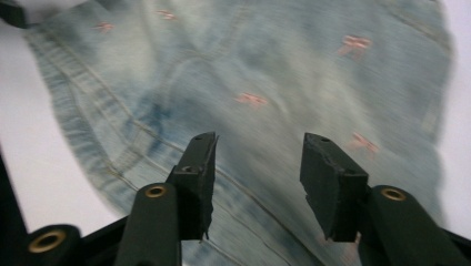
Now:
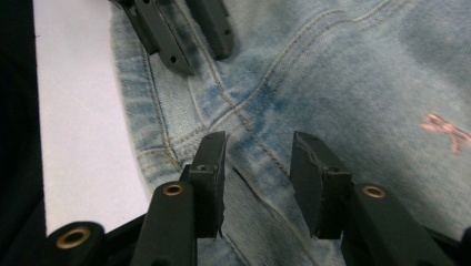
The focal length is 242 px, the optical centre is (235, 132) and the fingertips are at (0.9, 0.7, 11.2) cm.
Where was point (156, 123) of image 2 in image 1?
[98, 156]
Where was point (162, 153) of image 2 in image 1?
[106, 171]
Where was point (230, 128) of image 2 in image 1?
[143, 141]
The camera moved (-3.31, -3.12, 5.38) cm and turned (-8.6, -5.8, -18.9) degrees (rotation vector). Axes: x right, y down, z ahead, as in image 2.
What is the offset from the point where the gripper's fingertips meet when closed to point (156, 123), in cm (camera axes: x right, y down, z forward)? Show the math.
In image 1: (98, 156)
Lens distortion: small
Without the rotation = (98, 156) rotated by (8.6, 5.8, 18.9) degrees = (133, 80)
Shift in y = 80 - 123 = -43 px
Pixels from centre = 80 - 132 = -52 px
Depth = (focal length * move down - pixels from centre * move ahead) / shift = (242 * (-3.12) - (-52) * 5.38) / (-43) = (-755.04 - (-279.76)) / (-43) = -475.28 / (-43) = 11.1 cm
Right of the camera = (x - centre x) * depth / focal length = (156 - 235) * 11.1 / 242 = -3.6 cm
Down from the camera = (y - centre y) * depth / focal length = (123 - 132) * 11.1 / 242 = -0.4 cm
Offset = (right, down, depth) - fingertips = (-3.6, -0.4, 11.1) - (0.9, 0.7, 11.2) = (-4.5, -1.1, -0.1) cm
Is that point where the fingertips would close? maybe
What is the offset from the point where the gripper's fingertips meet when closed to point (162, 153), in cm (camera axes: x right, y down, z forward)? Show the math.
In image 1: (106, 171)
Lens distortion: small
Without the rotation = (106, 171) rotated by (8.6, 5.8, 18.9) degrees = (136, 96)
Shift in y = 96 - 153 = -57 px
Pixels from centre = 96 - 132 = -36 px
Depth = (focal length * move down - pixels from centre * move ahead) / shift = (242 * (-3.12) - (-36) * 5.38) / (-57) = (-755.04 - (-193.68)) / (-57) = -561.36 / (-57) = 9.8 cm
Right of the camera = (x - centre x) * depth / focal length = (162 - 235) * 9.8 / 242 = -3.0 cm
Down from the camera = (y - centre y) * depth / focal length = (153 - 132) * 9.8 / 242 = 0.9 cm
Offset = (right, down, depth) - fingertips = (-3.0, 0.9, 9.8) - (0.9, 0.7, 11.2) = (-3.9, 0.2, -1.4) cm
Is that point where the fingertips would close? maybe
